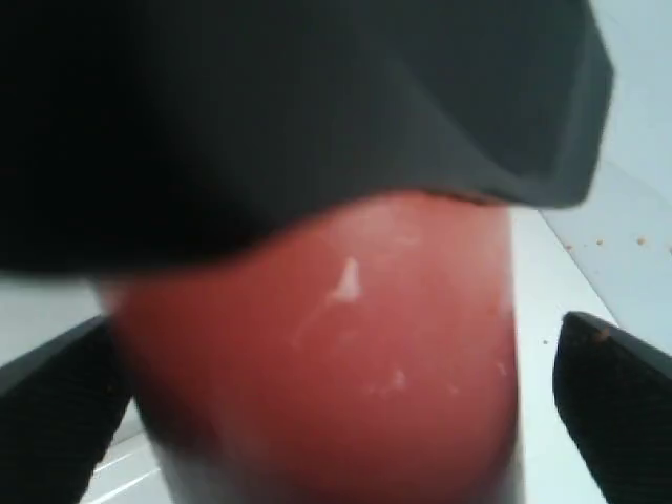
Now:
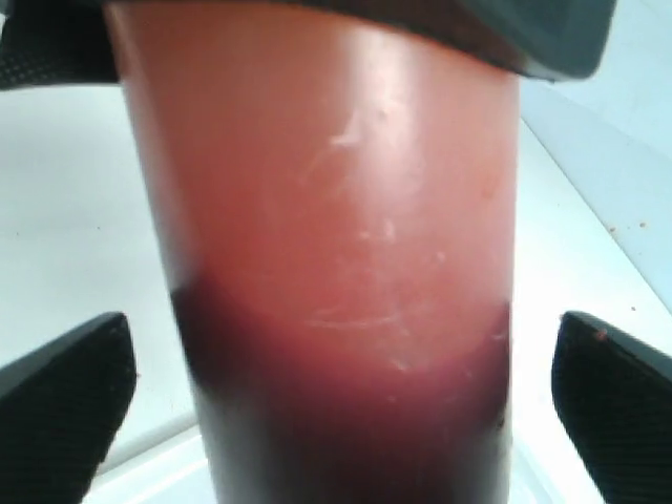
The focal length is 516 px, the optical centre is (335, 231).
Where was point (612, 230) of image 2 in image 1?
[569, 248]
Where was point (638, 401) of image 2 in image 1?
on the gripper
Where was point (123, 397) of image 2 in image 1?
on the gripper
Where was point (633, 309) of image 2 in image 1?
hidden
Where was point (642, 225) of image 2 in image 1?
[598, 243]
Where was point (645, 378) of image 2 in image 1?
on the gripper
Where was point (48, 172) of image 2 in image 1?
out of view
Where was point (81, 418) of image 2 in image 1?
on the gripper
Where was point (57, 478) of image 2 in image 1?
on the gripper
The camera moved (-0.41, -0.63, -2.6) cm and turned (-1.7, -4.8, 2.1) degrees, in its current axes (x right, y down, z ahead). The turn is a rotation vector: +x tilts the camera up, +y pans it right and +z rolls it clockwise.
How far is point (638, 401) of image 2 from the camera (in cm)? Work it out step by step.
Same point in image 1: it moves with the camera, so can't triangulate
Estimated depth: about 7.8 cm
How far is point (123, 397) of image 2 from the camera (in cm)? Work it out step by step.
Same point in image 1: it moves with the camera, so can't triangulate
Estimated depth: about 9.2 cm
